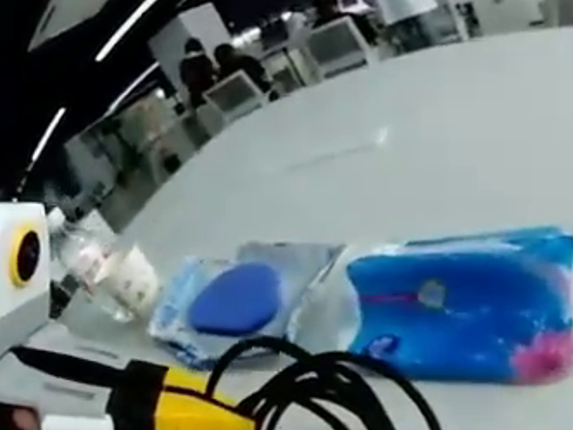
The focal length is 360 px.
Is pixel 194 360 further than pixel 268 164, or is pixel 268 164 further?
pixel 268 164

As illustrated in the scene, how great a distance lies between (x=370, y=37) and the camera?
253.4cm

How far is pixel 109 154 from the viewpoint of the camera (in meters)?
5.109

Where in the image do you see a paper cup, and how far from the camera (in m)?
(130,280), 0.376 m

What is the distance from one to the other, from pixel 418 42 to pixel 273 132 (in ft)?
7.063

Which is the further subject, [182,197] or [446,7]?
[446,7]

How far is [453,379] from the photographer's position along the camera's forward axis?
158 mm

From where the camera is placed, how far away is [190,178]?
0.904 m

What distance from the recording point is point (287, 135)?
0.716m

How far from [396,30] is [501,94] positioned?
7.896ft

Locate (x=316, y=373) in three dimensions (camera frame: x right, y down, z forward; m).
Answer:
(0.012, 0.071, 0.154)

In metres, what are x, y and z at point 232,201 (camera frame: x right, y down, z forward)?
(-0.085, -0.023, 0.566)

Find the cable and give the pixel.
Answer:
[328, 375]

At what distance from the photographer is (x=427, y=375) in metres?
0.167

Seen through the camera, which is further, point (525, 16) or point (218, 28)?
point (218, 28)

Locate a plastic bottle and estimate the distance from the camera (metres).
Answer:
(80, 246), 0.409 metres

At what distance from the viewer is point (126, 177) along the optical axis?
5.180 m

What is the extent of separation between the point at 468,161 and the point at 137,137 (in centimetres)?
553.5

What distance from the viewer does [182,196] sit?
805 mm

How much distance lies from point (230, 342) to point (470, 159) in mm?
275
